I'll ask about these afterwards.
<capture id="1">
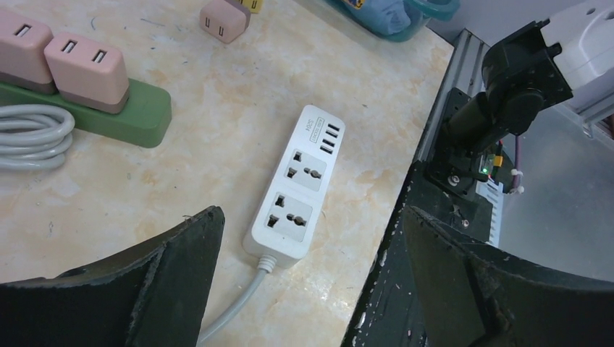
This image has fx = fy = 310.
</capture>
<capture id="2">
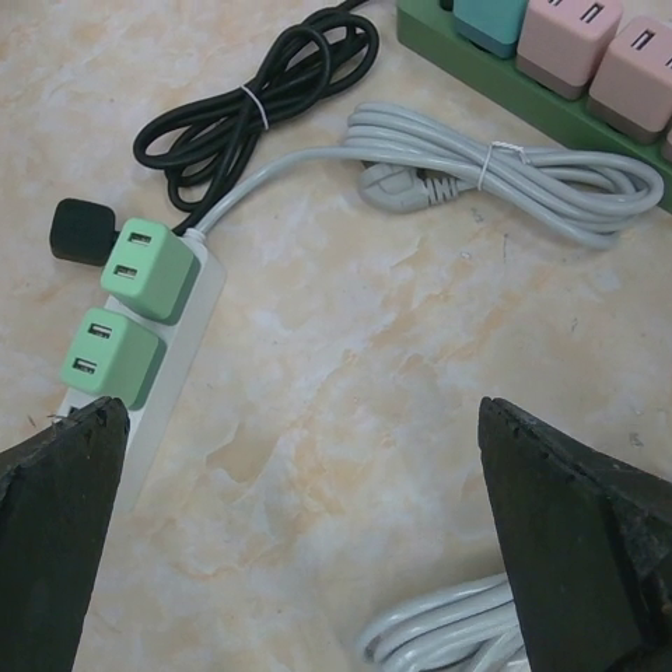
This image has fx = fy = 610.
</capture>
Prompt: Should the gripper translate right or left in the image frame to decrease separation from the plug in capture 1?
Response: left

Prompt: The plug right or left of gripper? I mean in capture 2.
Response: right

